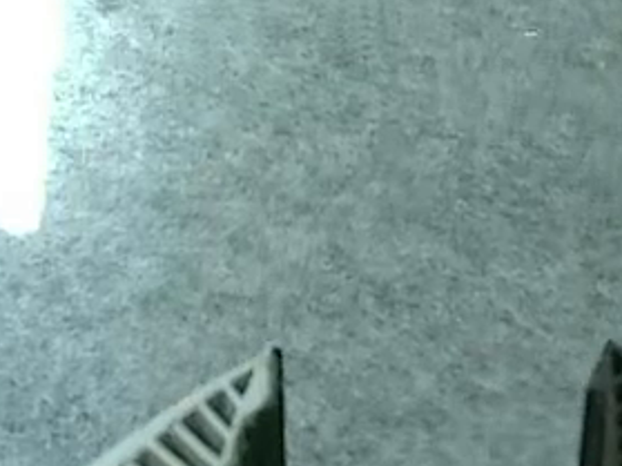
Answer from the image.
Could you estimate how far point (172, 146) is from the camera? 34.8 centimetres or so.
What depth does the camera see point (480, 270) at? I'd estimate 32.6 centimetres.
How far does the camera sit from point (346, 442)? It's roughly 28.8 centimetres from the lens.
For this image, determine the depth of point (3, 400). Roughly 29.0 centimetres from the viewpoint.
